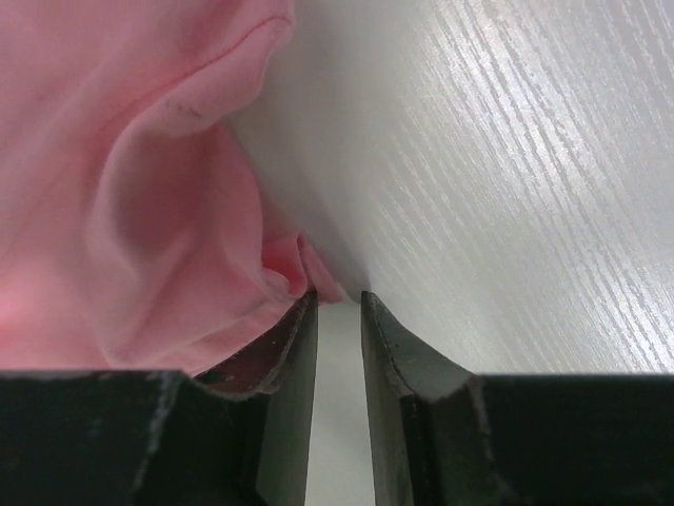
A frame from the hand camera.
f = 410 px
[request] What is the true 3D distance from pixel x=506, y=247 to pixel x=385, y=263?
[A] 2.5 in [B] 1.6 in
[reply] [B] 1.6 in
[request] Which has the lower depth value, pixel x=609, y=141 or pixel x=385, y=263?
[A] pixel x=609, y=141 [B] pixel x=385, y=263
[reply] [A] pixel x=609, y=141
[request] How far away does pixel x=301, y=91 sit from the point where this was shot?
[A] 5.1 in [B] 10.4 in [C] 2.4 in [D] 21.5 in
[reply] [A] 5.1 in
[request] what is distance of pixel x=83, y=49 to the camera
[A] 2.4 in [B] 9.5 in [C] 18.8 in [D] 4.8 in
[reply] [D] 4.8 in
